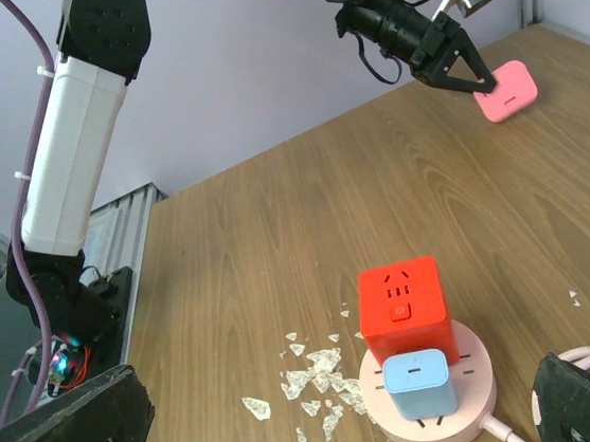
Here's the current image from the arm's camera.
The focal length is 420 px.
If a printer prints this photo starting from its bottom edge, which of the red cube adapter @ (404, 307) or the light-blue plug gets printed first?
the light-blue plug
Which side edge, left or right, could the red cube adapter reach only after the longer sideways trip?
left
